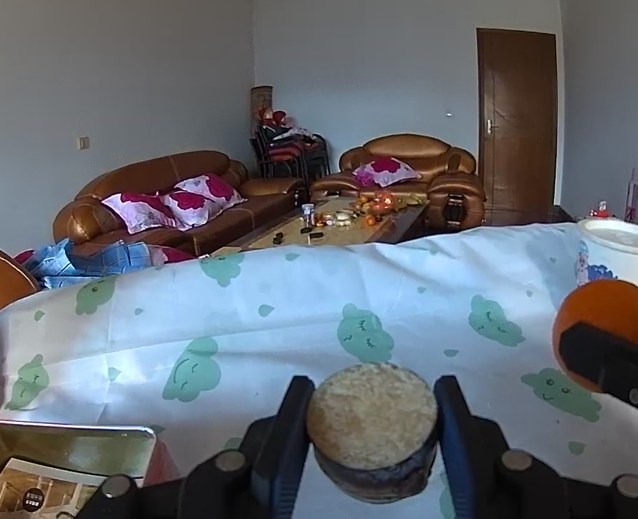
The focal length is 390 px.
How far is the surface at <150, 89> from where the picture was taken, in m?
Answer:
2.92 meters
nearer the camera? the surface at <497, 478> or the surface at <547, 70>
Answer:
the surface at <497, 478>
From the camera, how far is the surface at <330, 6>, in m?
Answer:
3.83 meters
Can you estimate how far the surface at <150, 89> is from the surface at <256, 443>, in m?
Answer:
3.53 meters
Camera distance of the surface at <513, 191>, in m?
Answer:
3.81 meters
